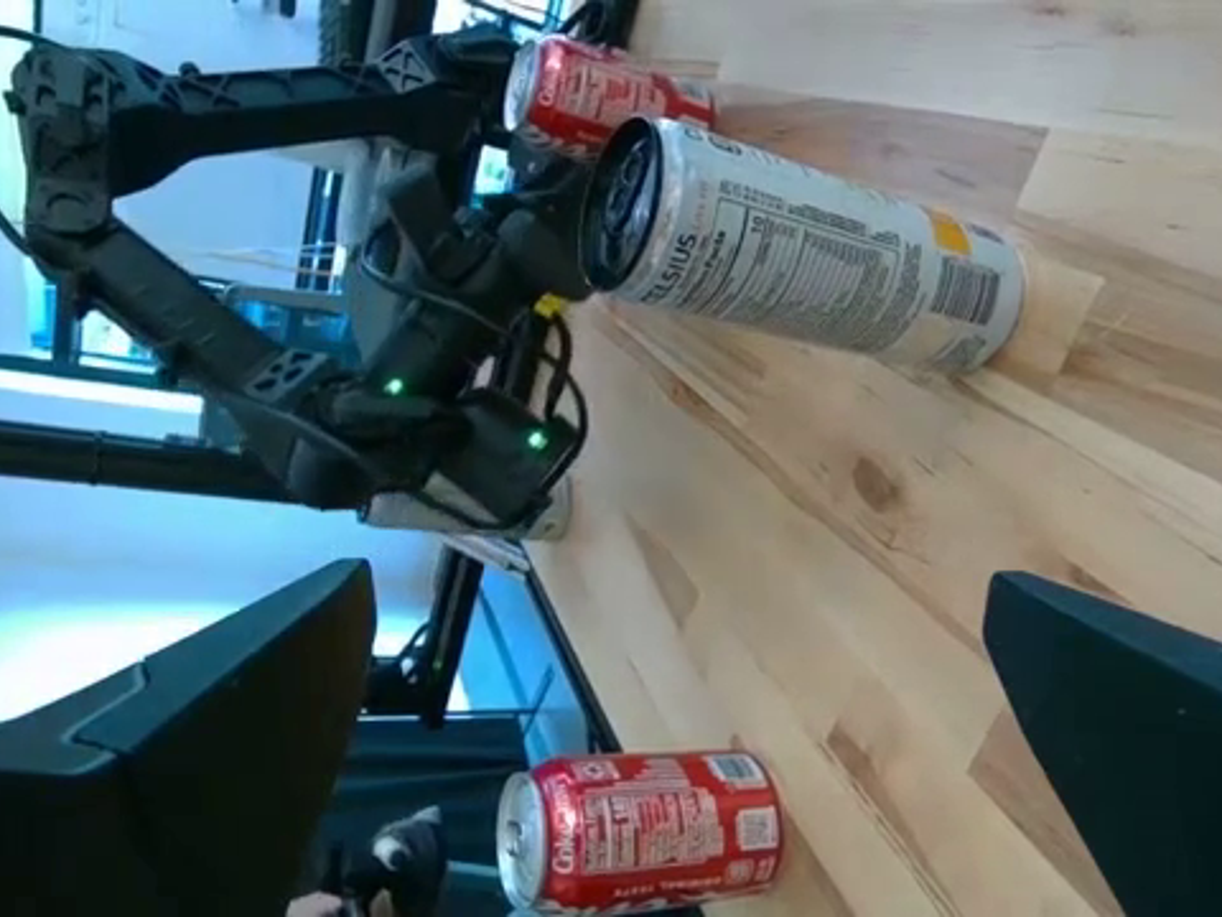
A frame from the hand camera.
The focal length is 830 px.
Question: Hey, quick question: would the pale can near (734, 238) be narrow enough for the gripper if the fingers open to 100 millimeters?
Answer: Yes.

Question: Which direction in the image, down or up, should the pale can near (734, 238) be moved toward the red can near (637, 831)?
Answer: Down.

